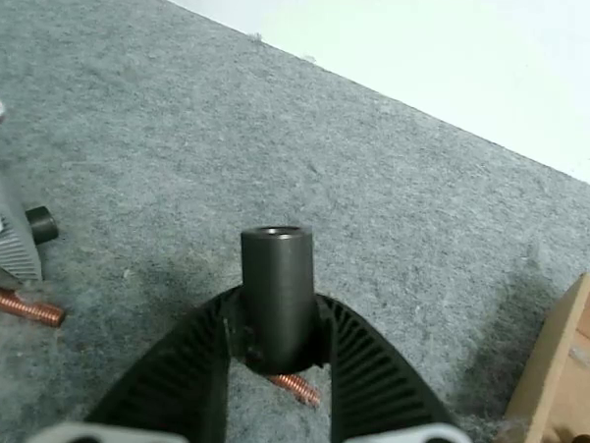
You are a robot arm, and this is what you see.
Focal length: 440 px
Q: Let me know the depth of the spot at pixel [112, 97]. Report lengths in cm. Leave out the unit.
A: 33.0
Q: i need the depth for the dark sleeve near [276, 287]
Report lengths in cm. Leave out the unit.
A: 11.3
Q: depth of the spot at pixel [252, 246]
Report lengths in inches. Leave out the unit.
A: 4.5
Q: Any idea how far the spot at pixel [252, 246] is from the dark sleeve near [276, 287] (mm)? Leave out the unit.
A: 12
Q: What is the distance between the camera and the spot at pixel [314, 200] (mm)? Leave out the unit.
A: 299
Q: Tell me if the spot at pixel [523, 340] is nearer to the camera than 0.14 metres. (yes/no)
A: no
